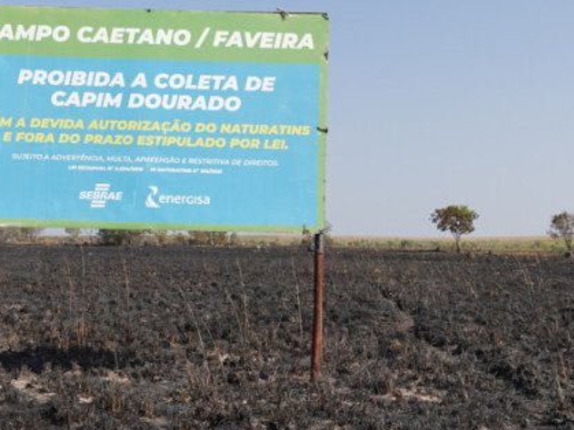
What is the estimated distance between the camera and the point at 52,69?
33.2 ft

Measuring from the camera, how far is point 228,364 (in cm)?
1211

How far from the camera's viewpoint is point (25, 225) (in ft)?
31.9

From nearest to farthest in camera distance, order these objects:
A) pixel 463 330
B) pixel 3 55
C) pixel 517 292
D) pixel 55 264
pixel 3 55
pixel 463 330
pixel 517 292
pixel 55 264

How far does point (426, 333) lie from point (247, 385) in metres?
6.60

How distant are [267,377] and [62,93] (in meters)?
5.02

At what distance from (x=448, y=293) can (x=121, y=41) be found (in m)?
16.8

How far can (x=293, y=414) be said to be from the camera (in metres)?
8.91

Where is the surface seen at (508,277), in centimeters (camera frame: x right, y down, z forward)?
(904, 263, 3336)

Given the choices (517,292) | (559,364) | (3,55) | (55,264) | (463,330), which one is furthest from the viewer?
(55,264)

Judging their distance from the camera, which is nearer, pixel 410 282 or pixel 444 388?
pixel 444 388

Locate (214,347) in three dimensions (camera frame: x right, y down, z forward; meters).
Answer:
(-1.30, 2.35, 13.47)

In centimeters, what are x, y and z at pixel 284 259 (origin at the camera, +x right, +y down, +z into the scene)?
(-25, 268, 4625)

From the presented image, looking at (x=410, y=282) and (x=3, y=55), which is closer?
(x=3, y=55)

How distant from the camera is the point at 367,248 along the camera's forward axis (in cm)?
8120

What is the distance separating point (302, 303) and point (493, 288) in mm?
9273

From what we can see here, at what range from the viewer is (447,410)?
9.94m

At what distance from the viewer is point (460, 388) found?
11.3 metres

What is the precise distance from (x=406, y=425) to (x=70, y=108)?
5879mm

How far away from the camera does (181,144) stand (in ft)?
33.9

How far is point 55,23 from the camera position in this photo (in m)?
10.2

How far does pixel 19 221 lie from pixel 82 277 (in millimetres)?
18584
